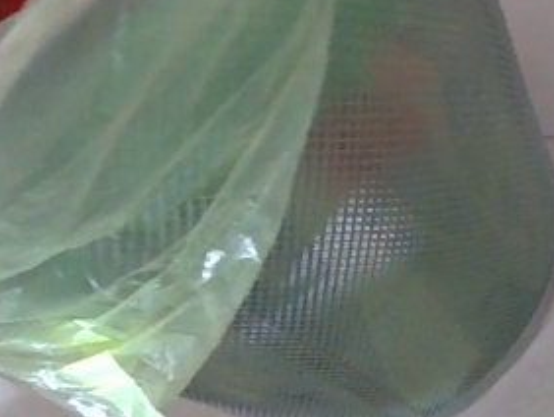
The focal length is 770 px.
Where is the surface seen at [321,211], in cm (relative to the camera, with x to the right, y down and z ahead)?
(1.2, 0.1, 20.3)

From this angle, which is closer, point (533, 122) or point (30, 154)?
point (30, 154)

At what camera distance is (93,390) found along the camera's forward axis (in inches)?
8.69

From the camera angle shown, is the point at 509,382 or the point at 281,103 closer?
the point at 281,103

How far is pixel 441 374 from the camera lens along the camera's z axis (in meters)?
0.307

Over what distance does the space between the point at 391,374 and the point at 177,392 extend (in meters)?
0.099

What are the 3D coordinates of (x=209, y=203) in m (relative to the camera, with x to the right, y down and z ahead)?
(-0.014, -0.001, 0.170)

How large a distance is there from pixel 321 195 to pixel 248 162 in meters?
0.036

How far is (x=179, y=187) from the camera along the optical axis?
6.33 inches

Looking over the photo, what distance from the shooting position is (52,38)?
0.119 m

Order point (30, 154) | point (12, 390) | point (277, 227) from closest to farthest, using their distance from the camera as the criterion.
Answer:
point (30, 154) < point (277, 227) < point (12, 390)

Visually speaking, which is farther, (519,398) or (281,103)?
(519,398)

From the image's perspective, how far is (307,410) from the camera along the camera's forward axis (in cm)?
30.3

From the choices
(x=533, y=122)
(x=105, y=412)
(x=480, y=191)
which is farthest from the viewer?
(x=533, y=122)

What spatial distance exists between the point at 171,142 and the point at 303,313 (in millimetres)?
96

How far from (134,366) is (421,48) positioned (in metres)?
0.115

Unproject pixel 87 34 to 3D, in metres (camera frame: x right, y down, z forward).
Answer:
(-0.029, -0.027, 0.121)

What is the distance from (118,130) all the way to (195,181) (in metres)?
0.028

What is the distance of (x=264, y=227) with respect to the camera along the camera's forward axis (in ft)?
0.605

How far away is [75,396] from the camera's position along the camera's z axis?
22.6 cm

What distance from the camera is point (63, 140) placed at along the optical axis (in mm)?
131

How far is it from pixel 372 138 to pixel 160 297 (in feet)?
0.223

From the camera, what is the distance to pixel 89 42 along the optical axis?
122mm
